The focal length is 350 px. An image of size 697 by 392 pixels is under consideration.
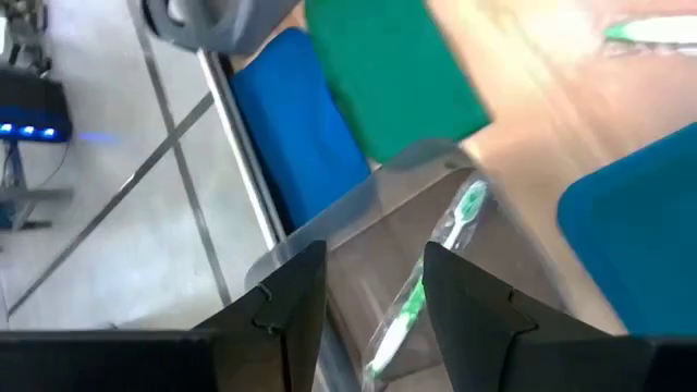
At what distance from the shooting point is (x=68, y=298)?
2.962 m

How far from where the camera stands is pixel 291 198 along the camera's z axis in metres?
0.352

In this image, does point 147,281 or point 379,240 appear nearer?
point 379,240

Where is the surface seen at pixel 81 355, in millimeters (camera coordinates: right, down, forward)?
(-26, 15, 34)

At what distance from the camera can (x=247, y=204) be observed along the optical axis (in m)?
1.677

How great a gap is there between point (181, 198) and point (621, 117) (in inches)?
83.30

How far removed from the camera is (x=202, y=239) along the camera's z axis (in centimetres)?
189.7

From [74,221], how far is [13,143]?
0.853 meters

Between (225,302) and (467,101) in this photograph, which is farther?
(225,302)

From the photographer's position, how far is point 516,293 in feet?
0.237

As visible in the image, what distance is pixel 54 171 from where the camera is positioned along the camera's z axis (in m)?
3.061

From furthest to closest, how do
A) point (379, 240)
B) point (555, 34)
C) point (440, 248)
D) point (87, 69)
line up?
point (87, 69), point (379, 240), point (555, 34), point (440, 248)

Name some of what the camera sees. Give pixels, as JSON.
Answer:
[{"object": "clear bin", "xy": [381, 235]}]

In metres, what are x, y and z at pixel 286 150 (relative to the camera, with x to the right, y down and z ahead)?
(-0.064, -0.048, 0.352)

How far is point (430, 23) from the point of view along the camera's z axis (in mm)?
270

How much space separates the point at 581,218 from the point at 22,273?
489.2 cm

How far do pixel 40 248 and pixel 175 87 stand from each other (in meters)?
2.556

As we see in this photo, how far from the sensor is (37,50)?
3.049 meters
